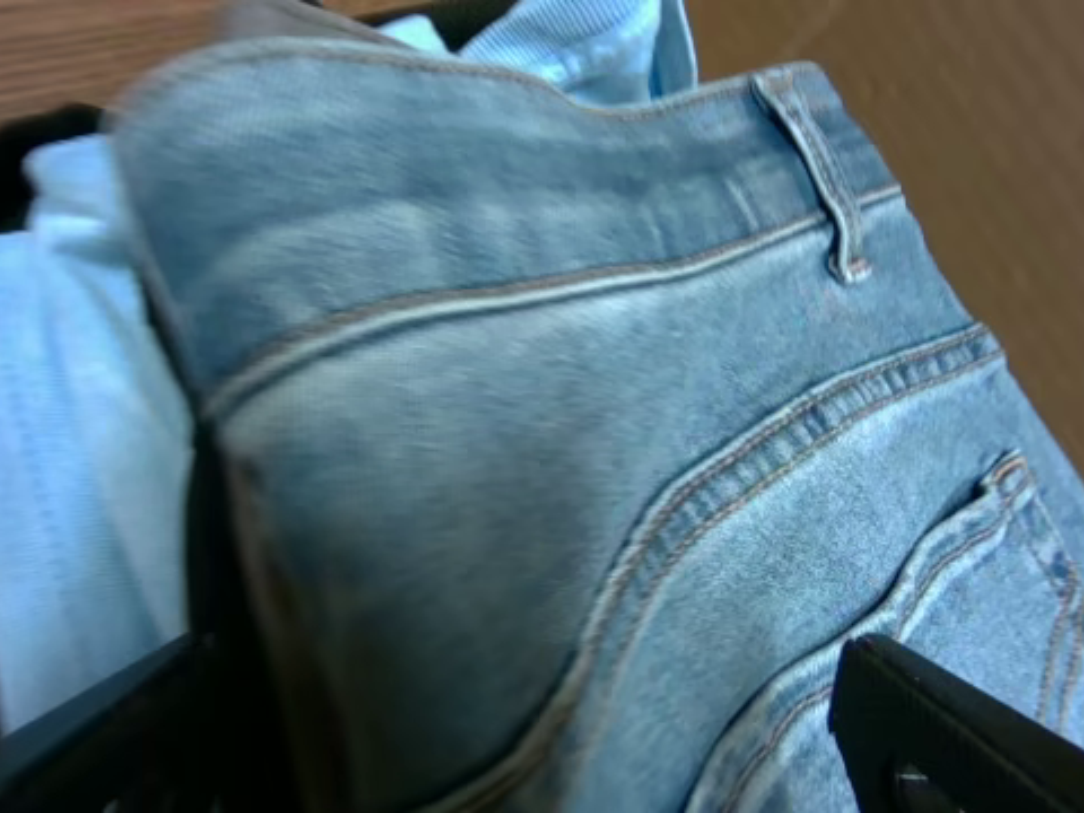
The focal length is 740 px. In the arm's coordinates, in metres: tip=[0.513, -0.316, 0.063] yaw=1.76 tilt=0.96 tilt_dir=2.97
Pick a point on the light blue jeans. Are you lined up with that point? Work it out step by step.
Light blue jeans: pixel (642, 450)
Going straight down, the gripper lands at: (525, 673)
Gap right in the picture ≈ 0.019 m
Gap up in the picture ≈ 0.035 m
Picture right, in the arm's axes = (cos(yaw), sin(yaw)) = (cos(1.76), sin(1.76)) = (-0.188, 0.982)
Picture up, in the arm's axes = (-sin(yaw), cos(yaw)) = (-0.982, -0.188)
Move = gap right * picture right + gap up * picture up = 0.019 * (-0.188, 0.982) + 0.035 * (-0.982, -0.188) = (-0.038, 0.012) m
Goal = tip + move = (0.513, -0.316) + (-0.038, 0.012) = (0.475, -0.304) m
Length of the move = sqrt((-0.038)^2 + 0.012^2) = 0.040 m
Lined up (within 0.02 m)? 0.040 >= 0.02, so no
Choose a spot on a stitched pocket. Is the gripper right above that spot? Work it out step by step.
Stitched pocket: pixel (983, 606)
Going straight down, the gripper lands at: (525, 673)
Gap right in the picture ≈ 0.113 m
Gap up in the picture ≈ 0.019 m
Picture right, in the arm's axes = (cos(yaw), sin(yaw)) = (cos(1.76), sin(1.76)) = (-0.188, 0.982)
Picture up, in the arm's axes = (-sin(yaw), cos(yaw)) = (-0.982, -0.188)
Move = gap right * picture right + gap up * picture up = 0.113 * (-0.188, 0.982) + 0.019 * (-0.982, -0.188) = (-0.040, 0.107) m
Goal = tip + move = (0.513, -0.316) + (-0.040, 0.107) = (0.473, -0.209) m
Length of the move = sqrt((-0.040)^2 + 0.107^2) = 0.114 m
Lined up (within 0.02 m)? 0.114 >= 0.02, so no
